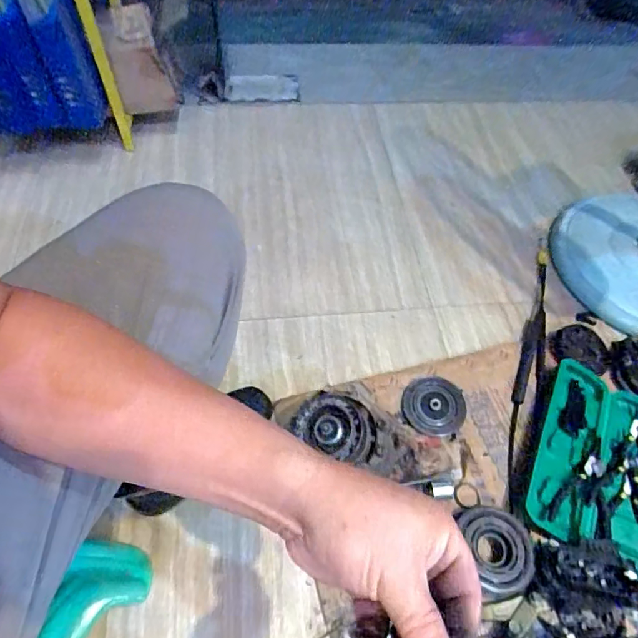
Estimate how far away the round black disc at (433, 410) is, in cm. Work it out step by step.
Endpoints: (400, 407), (466, 407)
Actual span ≈ 11.1 cm
Apparent span = 466 - 400 = 66 px
Focal length ≈ 470 px
Distance from the camera = focal length × actual span / apparent span = 470 × 11.1 / 66 = 79.0 cm
